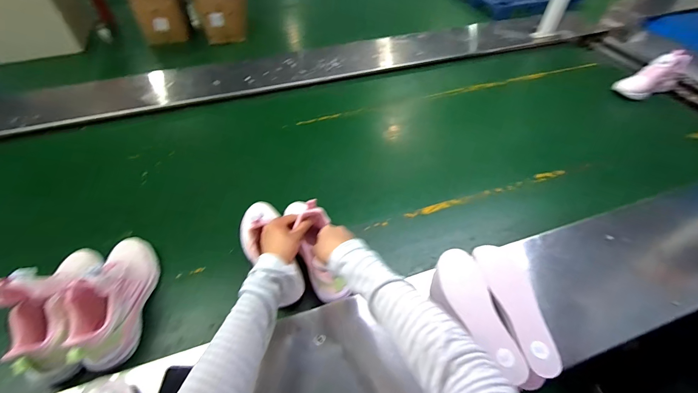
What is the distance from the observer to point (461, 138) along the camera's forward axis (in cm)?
111.3

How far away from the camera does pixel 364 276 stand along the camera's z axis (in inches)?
17.16

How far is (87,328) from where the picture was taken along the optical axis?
0.528 metres

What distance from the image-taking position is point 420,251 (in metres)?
0.713

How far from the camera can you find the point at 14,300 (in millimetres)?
505

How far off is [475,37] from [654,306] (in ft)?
4.054

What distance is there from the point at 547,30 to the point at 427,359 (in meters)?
1.484

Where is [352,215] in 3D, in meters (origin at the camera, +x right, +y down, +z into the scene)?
(0.008, 0.047, 0.764)

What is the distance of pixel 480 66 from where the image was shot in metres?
1.542

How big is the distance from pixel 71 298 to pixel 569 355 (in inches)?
32.93

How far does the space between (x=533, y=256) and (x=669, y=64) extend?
91.9 cm

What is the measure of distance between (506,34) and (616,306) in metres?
1.231

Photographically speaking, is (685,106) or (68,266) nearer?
(68,266)

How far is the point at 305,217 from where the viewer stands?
59.5cm

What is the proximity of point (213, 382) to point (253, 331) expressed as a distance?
0.250 feet

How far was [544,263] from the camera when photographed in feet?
2.166

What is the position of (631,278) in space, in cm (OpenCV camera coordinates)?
(56.2, 16.3, 62.8)

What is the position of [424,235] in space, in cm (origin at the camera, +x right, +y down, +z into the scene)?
(17.7, 9.2, 73.8)

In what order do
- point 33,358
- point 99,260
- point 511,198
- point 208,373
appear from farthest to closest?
point 511,198 → point 99,260 → point 33,358 → point 208,373

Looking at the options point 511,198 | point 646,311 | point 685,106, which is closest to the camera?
point 646,311

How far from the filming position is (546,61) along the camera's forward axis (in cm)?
144.8

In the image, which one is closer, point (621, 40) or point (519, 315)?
point (519, 315)

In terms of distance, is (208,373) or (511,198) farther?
(511,198)
